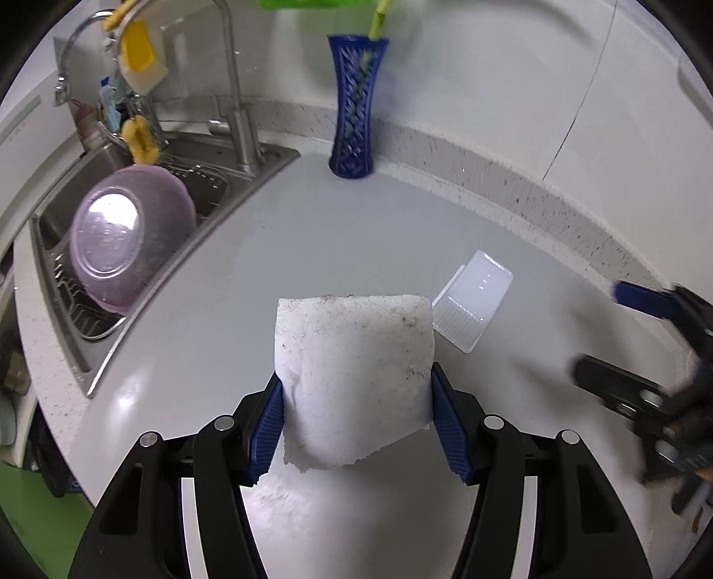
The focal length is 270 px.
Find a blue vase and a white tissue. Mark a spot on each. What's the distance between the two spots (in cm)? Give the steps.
Blue vase: at (350, 133), depth: about 26.0 cm
White tissue: at (352, 360), depth: about 10.2 cm
Gap in the image plane: about 20.7 cm
Depth gap = 26.0 - 10.2 = 15.8 cm
Distance = sqrt(gap in the image plane^2 + depth gap^2) = sqrt(20.7^2 + 15.8^2) = 26.0 cm
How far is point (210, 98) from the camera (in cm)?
35.4
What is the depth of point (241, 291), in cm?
22.6
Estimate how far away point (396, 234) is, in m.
0.271
